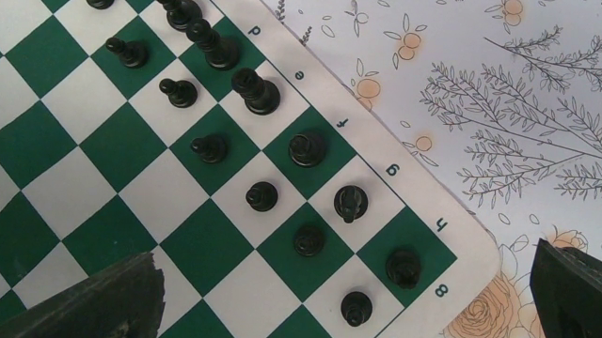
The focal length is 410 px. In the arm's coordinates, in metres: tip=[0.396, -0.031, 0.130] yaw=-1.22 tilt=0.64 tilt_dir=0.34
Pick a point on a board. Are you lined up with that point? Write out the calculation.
Board: at (83, 188)
Spot straight below the gripper: (358, 241)
Offset right in the image ≈ -0.151 m
Offset up in the image ≈ 0.029 m
Image right, in the arm's axes = (cos(yaw), sin(yaw)) = (cos(-1.22), sin(-1.22)) = (0.344, -0.939)
Image up, in the arm's axes = (-sin(yaw), cos(yaw)) = (0.939, 0.344)
Move = offset right × image right + offset up × image up = -0.151 × (0.344, -0.939) + 0.029 × (0.939, 0.344) = (-0.025, 0.152) m
Goal = tip + move = (0.396, -0.031) + (-0.025, 0.152) = (0.371, 0.121) m
Length of the move = √((-0.025)² + 0.152²) = 0.154 m
Lined up (within 0.02 m)? 0.154 ≥ 0.02, so no
